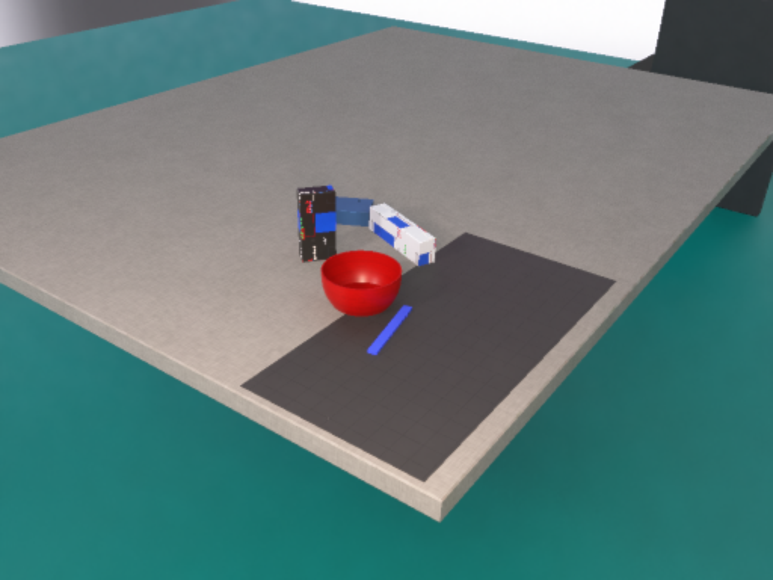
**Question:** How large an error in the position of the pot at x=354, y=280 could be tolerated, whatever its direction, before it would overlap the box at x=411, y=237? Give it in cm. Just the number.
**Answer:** 7.0

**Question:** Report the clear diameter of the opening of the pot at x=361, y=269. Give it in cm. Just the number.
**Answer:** 9.8

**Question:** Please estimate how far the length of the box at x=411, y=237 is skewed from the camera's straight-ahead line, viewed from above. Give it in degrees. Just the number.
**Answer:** 33

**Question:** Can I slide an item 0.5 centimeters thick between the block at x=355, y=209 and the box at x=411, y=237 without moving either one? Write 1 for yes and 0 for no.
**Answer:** 1

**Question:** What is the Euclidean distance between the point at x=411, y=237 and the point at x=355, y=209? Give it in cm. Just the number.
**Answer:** 14.5

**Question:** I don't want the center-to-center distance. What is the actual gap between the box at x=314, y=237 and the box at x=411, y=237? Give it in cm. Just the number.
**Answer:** 8.2

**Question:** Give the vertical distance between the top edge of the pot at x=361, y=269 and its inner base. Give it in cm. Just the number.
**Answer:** 4.2

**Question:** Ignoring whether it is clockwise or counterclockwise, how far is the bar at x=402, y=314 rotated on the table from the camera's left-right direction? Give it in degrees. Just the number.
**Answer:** 66

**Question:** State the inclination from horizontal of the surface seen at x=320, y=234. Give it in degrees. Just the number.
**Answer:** 90

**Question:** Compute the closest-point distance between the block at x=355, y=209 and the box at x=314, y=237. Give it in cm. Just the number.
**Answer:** 8.9

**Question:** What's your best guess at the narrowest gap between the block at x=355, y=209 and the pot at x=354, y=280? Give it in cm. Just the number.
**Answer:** 16.7

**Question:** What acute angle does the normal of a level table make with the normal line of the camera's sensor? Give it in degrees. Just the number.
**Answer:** 59

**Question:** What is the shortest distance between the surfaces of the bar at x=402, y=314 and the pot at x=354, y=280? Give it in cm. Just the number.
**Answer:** 1.3

